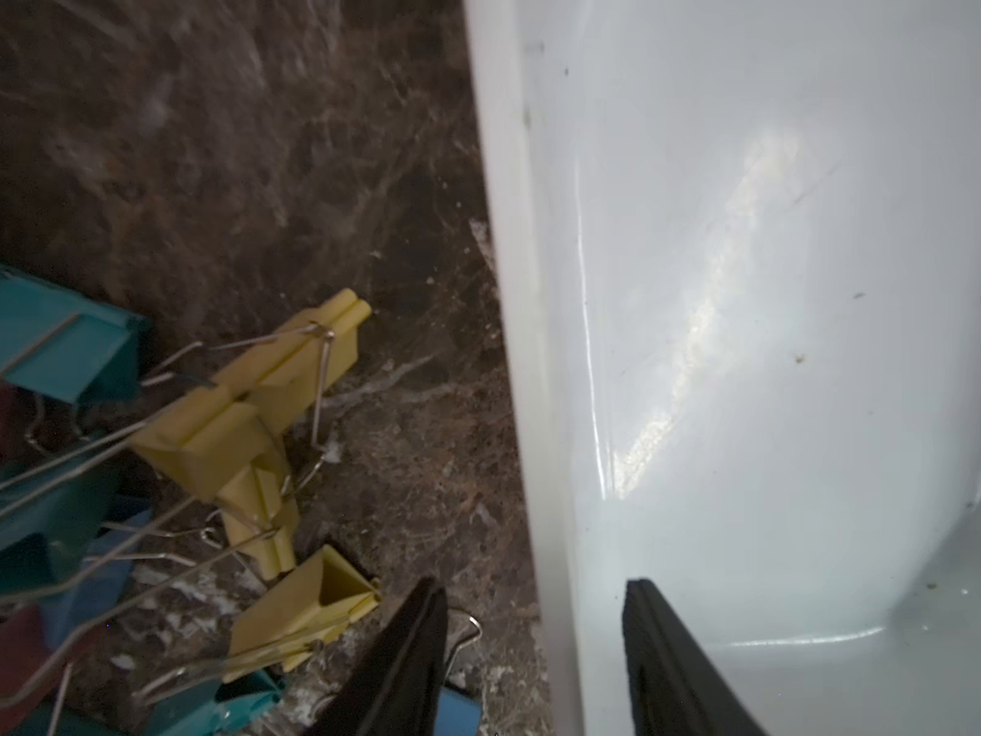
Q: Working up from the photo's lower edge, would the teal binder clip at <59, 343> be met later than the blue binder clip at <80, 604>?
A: Yes
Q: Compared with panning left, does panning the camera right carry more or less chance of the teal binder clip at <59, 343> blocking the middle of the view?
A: Less
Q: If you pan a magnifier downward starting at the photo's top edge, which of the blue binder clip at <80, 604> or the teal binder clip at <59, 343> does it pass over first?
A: The teal binder clip
